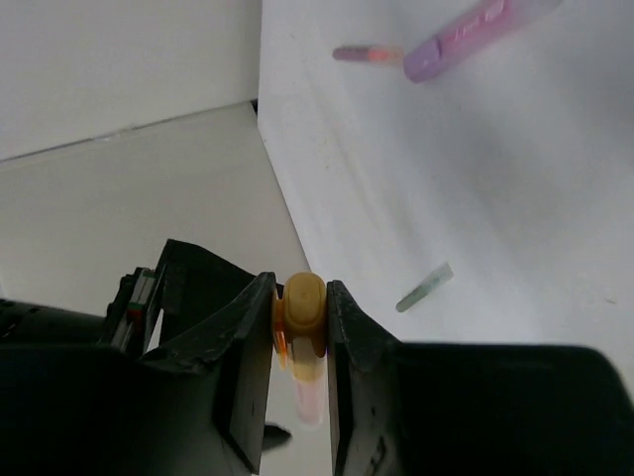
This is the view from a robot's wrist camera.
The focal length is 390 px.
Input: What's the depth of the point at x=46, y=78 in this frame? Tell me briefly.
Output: Close to 63.8 centimeters.
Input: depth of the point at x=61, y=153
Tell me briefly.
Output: Approximately 77.7 centimeters.
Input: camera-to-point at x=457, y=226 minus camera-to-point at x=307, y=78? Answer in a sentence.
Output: I'd say -20.7 centimeters.
